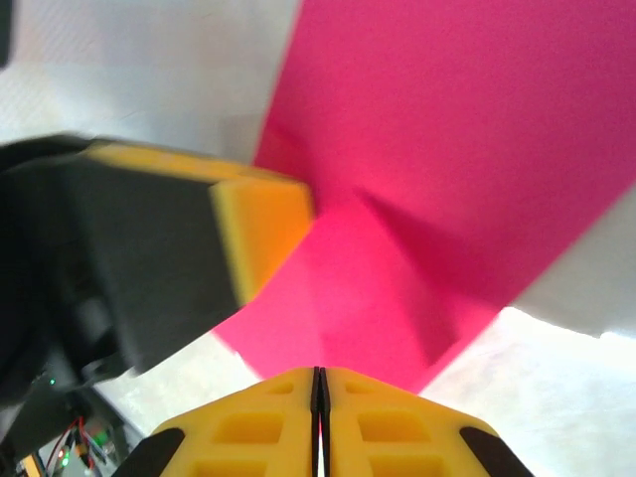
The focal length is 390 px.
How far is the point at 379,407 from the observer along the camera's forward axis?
0.07 metres

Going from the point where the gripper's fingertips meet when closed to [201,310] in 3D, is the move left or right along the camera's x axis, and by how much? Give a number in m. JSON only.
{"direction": "left", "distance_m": 0.031}

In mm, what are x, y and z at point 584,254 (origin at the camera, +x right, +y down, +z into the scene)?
(62, 3, 88)

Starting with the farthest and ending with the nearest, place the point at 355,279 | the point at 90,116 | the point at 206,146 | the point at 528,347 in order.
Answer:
1. the point at 90,116
2. the point at 206,146
3. the point at 355,279
4. the point at 528,347

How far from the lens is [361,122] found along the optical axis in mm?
112

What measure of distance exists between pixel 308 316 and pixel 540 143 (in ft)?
0.32

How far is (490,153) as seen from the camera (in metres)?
0.09

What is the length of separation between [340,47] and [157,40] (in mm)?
88

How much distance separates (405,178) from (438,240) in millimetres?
20

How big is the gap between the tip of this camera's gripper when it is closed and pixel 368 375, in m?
0.06

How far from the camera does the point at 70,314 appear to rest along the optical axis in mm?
101

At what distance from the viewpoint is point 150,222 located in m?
0.09

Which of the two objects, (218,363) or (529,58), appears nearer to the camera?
(529,58)

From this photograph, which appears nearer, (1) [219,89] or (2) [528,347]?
(2) [528,347]

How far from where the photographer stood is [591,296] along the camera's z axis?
0.09 m

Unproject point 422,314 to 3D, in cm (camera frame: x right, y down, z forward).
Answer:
(3.4, 2.3, 12.0)

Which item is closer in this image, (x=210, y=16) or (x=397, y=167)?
(x=397, y=167)

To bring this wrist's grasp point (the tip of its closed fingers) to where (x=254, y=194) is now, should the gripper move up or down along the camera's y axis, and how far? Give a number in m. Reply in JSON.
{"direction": "up", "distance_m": 0.047}

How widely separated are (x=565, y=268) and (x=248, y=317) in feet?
0.42

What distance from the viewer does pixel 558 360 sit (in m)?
0.10

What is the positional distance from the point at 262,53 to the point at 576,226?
0.10 m

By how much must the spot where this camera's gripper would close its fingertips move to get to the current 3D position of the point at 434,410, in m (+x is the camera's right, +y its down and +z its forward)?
(0.020, -0.005, -0.025)

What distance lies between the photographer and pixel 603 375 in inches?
3.71

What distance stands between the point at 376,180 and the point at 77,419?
43.2 centimetres

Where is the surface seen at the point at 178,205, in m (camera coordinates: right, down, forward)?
(-0.033, -0.008, 0.094)

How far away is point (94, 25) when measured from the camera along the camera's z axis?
17.8cm

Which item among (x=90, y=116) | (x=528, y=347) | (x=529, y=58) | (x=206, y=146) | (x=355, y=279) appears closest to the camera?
(x=529, y=58)
